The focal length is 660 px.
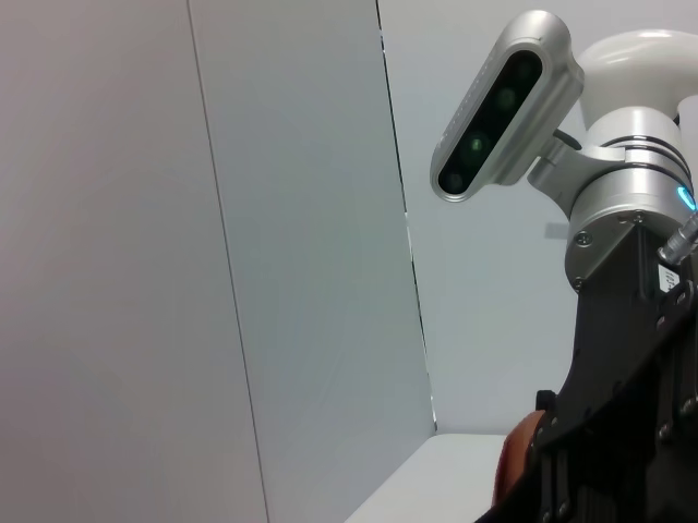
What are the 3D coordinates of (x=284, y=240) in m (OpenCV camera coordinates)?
(-0.056, -0.024, 0.652)

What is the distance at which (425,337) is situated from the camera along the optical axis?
0.919 m

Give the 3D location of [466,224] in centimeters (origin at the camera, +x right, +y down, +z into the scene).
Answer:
(16.3, -5.1, 86.9)

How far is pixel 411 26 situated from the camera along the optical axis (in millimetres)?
856

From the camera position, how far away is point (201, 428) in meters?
0.528

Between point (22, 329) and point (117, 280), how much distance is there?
79 mm

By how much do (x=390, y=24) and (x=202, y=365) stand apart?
544 mm

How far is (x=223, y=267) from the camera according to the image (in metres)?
0.568

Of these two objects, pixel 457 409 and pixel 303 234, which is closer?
pixel 303 234

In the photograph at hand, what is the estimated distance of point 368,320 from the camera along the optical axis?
0.786 m

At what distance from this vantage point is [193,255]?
53.8 cm

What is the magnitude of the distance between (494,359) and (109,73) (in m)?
0.606

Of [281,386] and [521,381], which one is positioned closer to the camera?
[281,386]

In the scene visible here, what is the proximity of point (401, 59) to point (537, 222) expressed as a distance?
274 mm

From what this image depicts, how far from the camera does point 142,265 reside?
0.491 metres

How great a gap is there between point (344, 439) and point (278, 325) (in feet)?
0.551

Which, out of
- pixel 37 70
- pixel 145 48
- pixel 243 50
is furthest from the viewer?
pixel 243 50

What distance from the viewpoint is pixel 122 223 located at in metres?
0.478

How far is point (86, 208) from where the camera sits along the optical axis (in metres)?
0.452

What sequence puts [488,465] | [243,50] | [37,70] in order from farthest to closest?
[488,465] → [243,50] → [37,70]

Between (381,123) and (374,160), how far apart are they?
0.188 ft

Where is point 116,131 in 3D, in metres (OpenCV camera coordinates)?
(-0.162, -0.096, 0.481)

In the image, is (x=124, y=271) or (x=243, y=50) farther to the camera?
(x=243, y=50)
